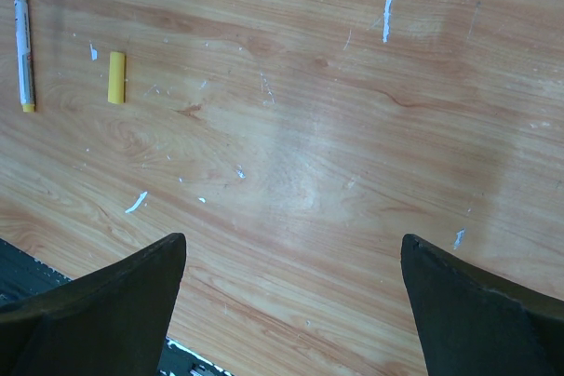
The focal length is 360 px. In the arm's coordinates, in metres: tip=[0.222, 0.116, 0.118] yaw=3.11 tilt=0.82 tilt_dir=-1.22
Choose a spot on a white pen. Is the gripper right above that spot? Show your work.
White pen: at (21, 12)
Spot straight below the gripper: (343, 204)
Error right in the image: about -0.308 m
Error up in the image: about 0.164 m
Image right, in the arm's axes = (cos(yaw), sin(yaw)) = (cos(3.11), sin(3.11)) = (-1.000, 0.032)
Image up, in the arm's axes = (-sin(yaw), cos(yaw)) = (-0.032, -1.000)
Move = error right * image right + error up * image up = -0.308 * (-1.000, 0.032) + 0.164 * (-0.032, -1.000) = (0.303, -0.174) m
New position = tip + move = (0.222, 0.116) + (0.303, -0.174) = (0.525, -0.058) m
Distance to move = sqrt(0.303^2 + (-0.174)^2) = 0.349 m
Lined up (within 0.02 m)? 0.349 >= 0.02, so no
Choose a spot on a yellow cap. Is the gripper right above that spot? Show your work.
Yellow cap: at (116, 57)
Spot straight below the gripper: (343, 204)
Error right in the image: about -0.193 m
Error up in the image: about 0.114 m
Image right, in the arm's axes = (cos(yaw), sin(yaw)) = (cos(3.11), sin(3.11)) = (-1.000, 0.032)
Image up, in the arm's axes = (-sin(yaw), cos(yaw)) = (-0.032, -1.000)
Move = error right * image right + error up * image up = -0.193 * (-1.000, 0.032) + 0.114 * (-0.032, -1.000) = (0.189, -0.120) m
New position = tip + move = (0.222, 0.116) + (0.189, -0.120) = (0.411, -0.004) m
Distance to move = sqrt(0.189^2 + (-0.120)^2) = 0.224 m
Lined up (within 0.02 m)? 0.224 >= 0.02, so no
